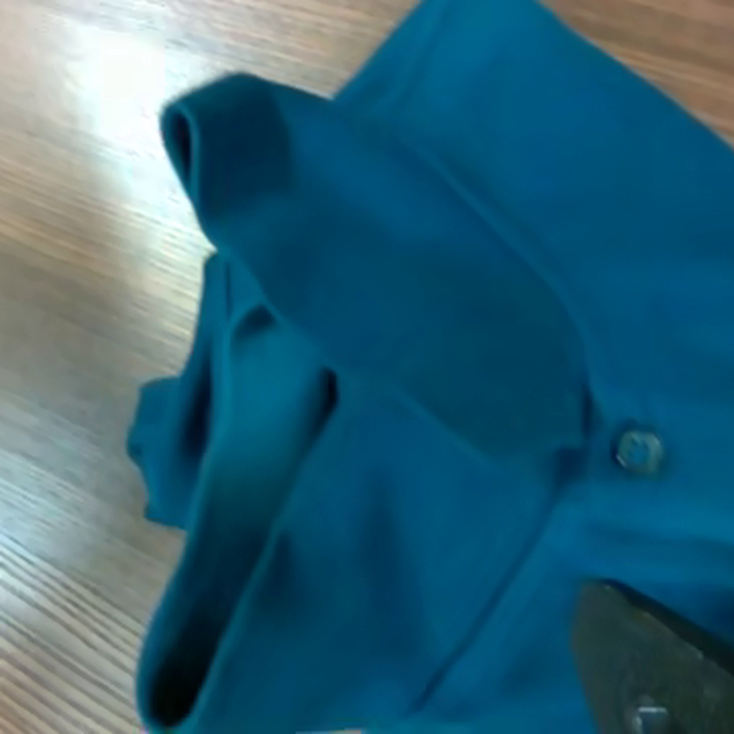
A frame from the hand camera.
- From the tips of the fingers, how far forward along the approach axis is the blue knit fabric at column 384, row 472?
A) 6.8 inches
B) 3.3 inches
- B) 3.3 inches
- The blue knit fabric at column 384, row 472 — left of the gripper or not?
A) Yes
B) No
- B) No
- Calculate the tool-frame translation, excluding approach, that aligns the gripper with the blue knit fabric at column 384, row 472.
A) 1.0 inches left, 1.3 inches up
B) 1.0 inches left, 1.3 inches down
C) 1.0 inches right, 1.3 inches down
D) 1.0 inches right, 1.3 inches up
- C) 1.0 inches right, 1.3 inches down
